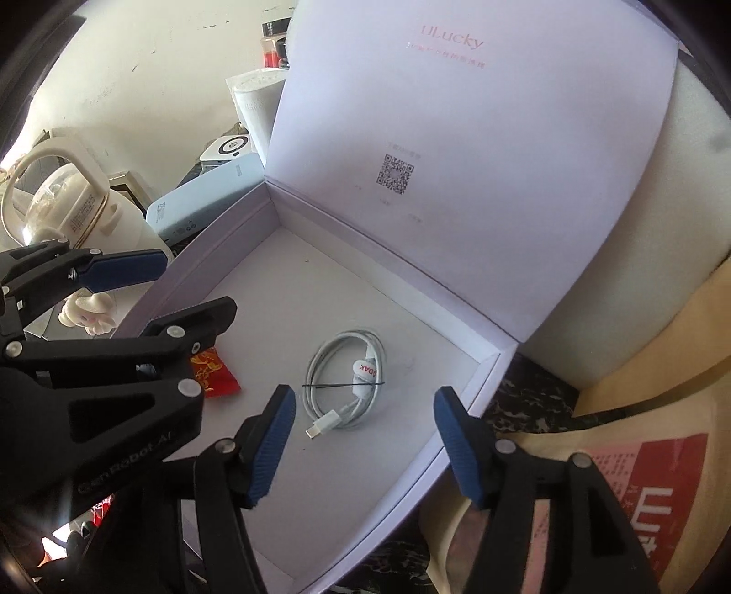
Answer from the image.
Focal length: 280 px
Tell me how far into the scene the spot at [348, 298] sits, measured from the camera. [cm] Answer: Roughly 21.0 centimeters.
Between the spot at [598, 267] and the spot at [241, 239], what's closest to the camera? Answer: The spot at [598, 267].
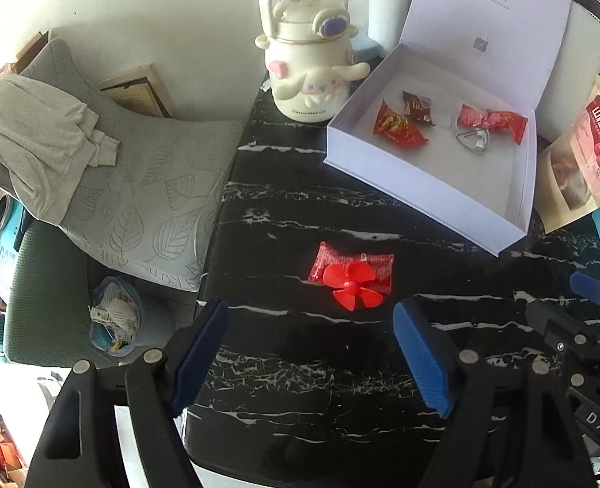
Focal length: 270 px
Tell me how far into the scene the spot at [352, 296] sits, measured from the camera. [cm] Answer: Roughly 22.0 centimeters.
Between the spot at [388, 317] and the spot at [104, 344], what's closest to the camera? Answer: The spot at [388, 317].
